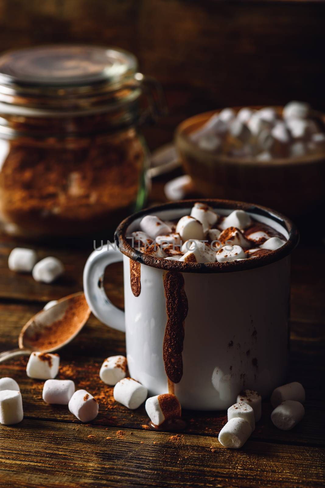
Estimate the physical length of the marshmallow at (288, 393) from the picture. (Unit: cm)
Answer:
1.7 cm.
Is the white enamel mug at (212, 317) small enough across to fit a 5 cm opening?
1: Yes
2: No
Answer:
2
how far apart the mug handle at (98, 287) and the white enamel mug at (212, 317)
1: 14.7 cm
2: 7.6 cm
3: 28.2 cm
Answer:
2
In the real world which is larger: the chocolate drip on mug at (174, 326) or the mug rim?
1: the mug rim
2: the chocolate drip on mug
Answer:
1
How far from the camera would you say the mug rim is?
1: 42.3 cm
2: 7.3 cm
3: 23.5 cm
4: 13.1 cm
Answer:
1
